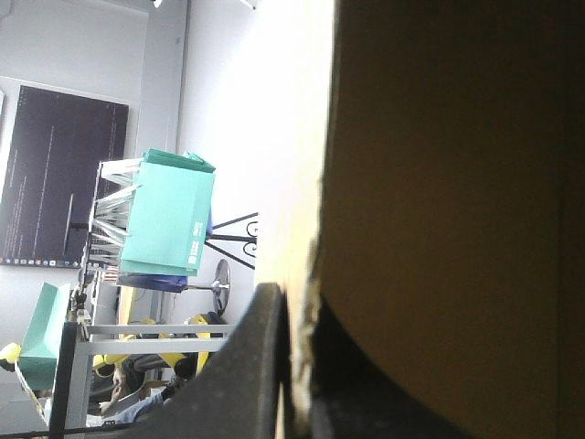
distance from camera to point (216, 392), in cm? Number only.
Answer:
7.0
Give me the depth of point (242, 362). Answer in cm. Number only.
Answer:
7.9
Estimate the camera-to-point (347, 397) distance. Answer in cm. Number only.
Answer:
6.9
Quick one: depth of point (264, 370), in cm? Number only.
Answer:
7.6
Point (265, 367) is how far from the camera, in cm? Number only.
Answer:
7.7
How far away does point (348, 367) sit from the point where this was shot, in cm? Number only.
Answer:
7.8
